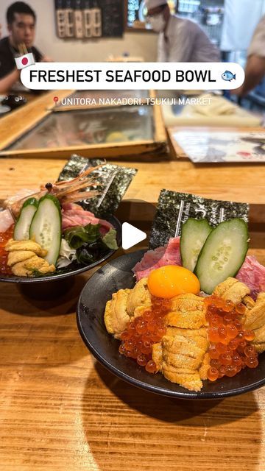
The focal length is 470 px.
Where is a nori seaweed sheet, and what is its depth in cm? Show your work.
Location: (187, 210)
Opposite edges: (153, 221), (246, 203)
Size in pixels = √((246 - 153)² + (221 - 203)²) = 95 px
Real size ≈ 9.1 cm
Depth = focal length · real size / size in pixels = 470 · 9.1 / 95 = 45.0 cm
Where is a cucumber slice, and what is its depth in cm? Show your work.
Location: (222, 254)
Opposite edges: (202, 289), (241, 219)
Size in pixels = √((241 - 202)² + (289 - 219)²) = 80 px
Real size ≈ 6.3 cm
Depth = focal length · real size / size in pixels = 470 · 6.3 / 80 = 37.0 cm
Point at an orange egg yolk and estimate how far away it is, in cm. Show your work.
Location: (172, 282)
Opposite edges: (147, 282), (199, 281)
Size in pixels = √((199 - 147)² + (282 - 281)²) = 52 px
Real size ≈ 3.9 cm
Depth = focal length · real size / size in pixels = 470 · 3.9 / 52 = 35.2 cm
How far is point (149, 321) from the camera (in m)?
0.332
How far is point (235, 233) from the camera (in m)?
0.371
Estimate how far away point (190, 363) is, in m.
0.314
